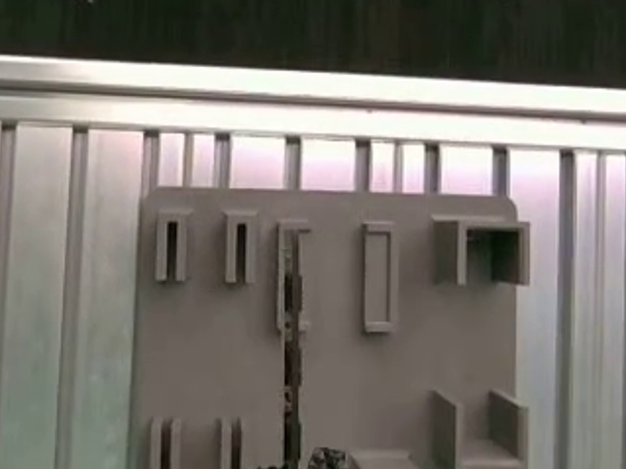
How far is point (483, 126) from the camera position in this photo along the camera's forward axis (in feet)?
1.481

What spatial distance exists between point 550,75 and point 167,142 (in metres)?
1.010

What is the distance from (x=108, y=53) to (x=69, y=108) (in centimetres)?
82.9

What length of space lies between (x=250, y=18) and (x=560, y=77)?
0.517 m

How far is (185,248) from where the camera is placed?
0.402m

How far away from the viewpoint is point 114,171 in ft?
1.383

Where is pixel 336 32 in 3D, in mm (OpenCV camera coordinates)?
(37, -326, 1242)

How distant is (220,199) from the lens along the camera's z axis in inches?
16.67

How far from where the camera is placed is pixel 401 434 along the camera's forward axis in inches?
17.30

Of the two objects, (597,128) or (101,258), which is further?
(597,128)

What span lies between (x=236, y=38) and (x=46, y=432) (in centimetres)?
90.6

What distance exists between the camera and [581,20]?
4.284ft

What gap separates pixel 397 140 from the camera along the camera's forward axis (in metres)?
0.446

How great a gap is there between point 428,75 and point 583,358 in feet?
2.849

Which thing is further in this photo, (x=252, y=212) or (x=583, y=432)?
(x=583, y=432)

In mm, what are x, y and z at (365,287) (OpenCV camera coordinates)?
(28, 28, 426)

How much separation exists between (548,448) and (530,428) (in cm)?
1.5

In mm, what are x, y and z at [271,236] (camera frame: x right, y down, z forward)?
(-23, 1, 426)

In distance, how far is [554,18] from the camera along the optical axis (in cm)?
129.8

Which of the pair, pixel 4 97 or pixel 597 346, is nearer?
pixel 4 97

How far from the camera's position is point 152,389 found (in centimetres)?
42.1
